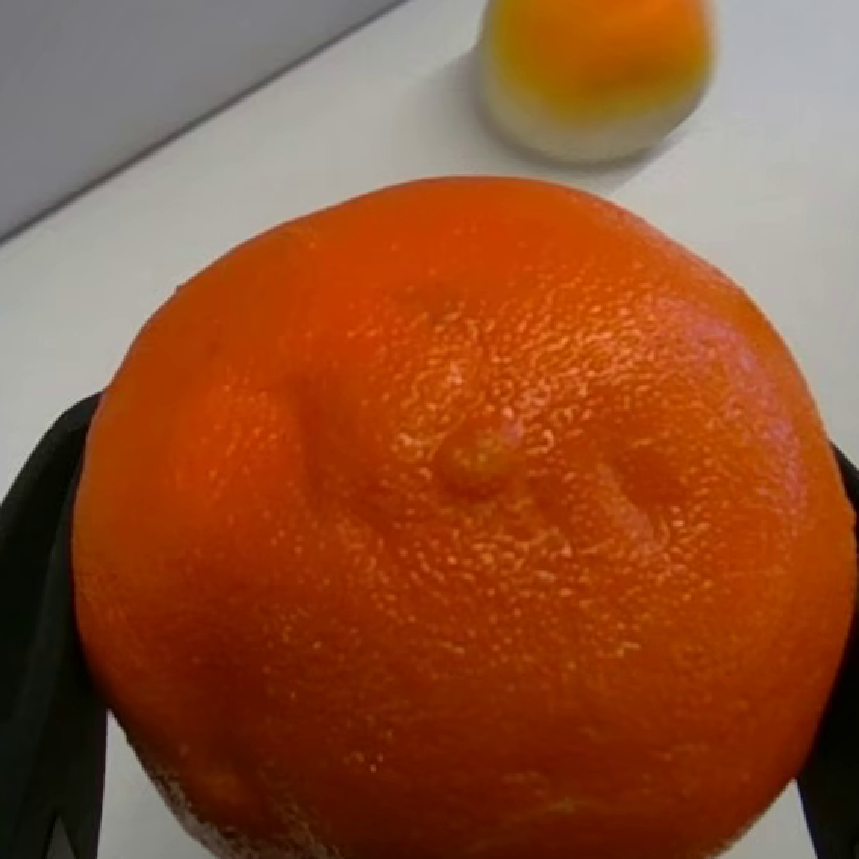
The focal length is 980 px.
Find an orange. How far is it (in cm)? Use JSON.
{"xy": [464, 561], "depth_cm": 6.7}
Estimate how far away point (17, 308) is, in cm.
24.1
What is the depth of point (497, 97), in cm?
25.3
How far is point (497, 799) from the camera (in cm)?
6.6
